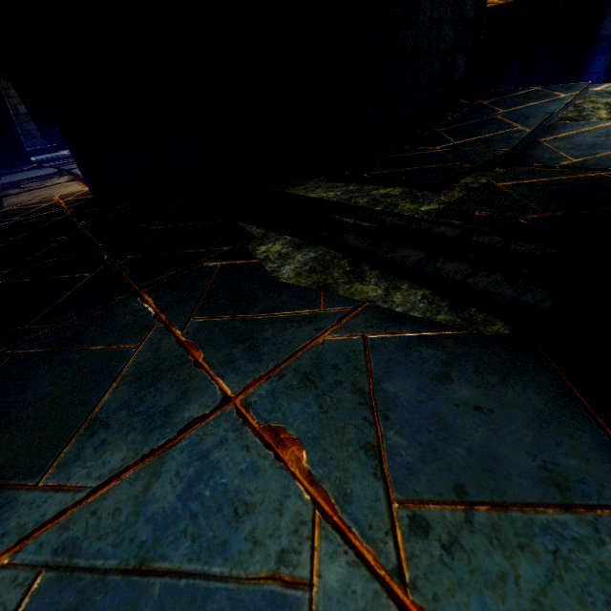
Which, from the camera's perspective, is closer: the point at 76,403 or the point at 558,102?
the point at 76,403

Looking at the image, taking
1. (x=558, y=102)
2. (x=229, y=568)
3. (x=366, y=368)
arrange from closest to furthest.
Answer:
(x=229, y=568), (x=366, y=368), (x=558, y=102)

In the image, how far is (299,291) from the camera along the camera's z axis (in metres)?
1.55

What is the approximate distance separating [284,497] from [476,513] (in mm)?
450

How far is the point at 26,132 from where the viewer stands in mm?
18250

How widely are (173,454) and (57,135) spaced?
1836 centimetres

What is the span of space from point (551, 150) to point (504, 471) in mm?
3234

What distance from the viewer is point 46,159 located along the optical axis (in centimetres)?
1076

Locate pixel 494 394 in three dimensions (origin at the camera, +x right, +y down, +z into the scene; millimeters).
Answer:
(574, 272, 931)

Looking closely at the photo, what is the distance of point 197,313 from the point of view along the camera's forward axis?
1.51 m

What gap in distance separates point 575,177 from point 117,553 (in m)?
2.81

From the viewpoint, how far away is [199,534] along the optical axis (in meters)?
0.73

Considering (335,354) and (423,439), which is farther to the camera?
(335,354)

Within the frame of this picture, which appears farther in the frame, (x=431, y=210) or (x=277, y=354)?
(x=431, y=210)

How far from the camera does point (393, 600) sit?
602 mm

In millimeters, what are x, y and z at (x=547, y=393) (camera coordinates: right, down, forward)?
(721, 263, 910)

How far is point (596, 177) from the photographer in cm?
187

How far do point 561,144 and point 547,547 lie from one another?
11.4 feet

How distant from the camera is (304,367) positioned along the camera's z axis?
1125mm

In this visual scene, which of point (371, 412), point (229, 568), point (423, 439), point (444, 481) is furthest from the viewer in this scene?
point (371, 412)

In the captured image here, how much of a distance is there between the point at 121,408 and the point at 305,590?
819 millimetres

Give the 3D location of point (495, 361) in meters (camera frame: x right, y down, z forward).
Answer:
(0.64, 0.19, 1.03)

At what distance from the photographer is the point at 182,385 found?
1129 millimetres
